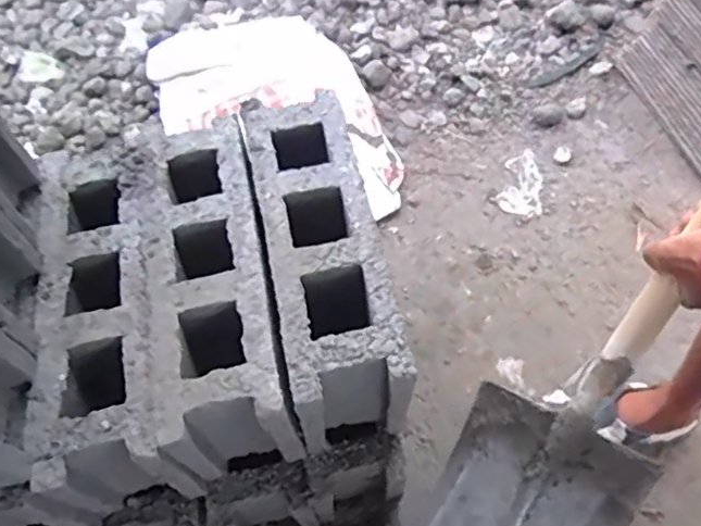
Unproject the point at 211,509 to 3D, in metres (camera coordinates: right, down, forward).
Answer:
(-0.165, 0.292, 0.739)

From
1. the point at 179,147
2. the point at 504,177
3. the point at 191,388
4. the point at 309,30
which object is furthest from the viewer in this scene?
the point at 309,30

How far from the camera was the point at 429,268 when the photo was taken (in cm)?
113.1

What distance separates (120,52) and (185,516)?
3.750 ft

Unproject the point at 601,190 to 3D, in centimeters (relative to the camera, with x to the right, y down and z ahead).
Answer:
(49.4, -14.2, 120.3)

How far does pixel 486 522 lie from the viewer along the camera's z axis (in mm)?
819

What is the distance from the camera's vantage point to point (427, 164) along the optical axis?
1.268 meters

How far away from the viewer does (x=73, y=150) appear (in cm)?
131.7

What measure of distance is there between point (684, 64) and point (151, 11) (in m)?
1.243

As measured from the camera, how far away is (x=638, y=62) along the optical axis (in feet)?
4.426

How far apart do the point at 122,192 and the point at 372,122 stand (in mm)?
682

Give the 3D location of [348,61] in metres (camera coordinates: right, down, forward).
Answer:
(-0.005, -0.455, 1.386)

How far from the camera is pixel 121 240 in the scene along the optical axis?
69.6 cm

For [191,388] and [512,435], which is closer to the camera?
[191,388]

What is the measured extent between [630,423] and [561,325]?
0.221 m

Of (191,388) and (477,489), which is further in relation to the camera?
(477,489)

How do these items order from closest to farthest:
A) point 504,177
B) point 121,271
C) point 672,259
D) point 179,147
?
point 672,259, point 121,271, point 179,147, point 504,177

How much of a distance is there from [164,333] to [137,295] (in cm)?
6.2

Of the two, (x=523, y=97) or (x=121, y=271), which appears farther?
(x=523, y=97)

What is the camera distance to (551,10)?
1.500 meters

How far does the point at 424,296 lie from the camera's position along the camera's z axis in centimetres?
109.8

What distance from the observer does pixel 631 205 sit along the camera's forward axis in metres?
1.181

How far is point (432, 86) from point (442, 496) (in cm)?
89.8
